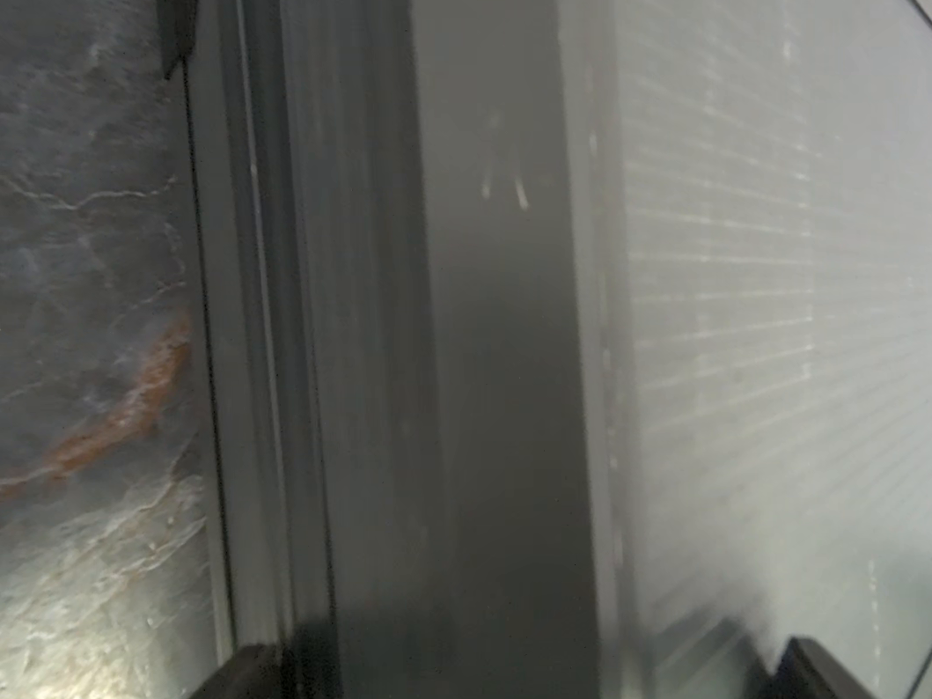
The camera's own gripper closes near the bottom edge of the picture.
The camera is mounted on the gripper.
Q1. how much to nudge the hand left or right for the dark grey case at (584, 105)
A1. 0.008 m right or so.

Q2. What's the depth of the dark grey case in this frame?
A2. It's roughly 0.064 m from the lens.

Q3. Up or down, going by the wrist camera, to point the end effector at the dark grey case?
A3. Shift up.

